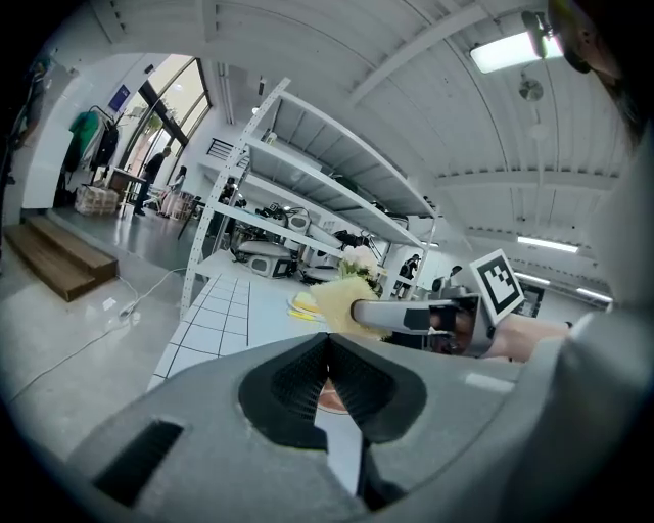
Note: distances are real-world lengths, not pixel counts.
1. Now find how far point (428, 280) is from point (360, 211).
Roughly 4.92 meters in a straight line.
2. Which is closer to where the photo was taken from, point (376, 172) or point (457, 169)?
Point (376, 172) is closer to the camera.
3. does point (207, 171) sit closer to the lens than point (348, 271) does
nope
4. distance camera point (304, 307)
0.50 meters, roughly.
